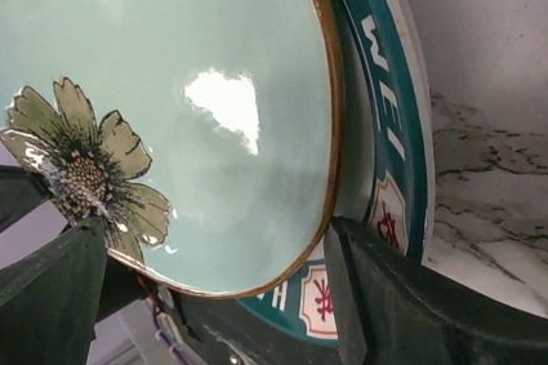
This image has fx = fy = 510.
Question: Work out how far the gripper fingertips are from the flowered plate at 132,0. In m, please. Reply in plain English.
Answer: It's 0.08 m.

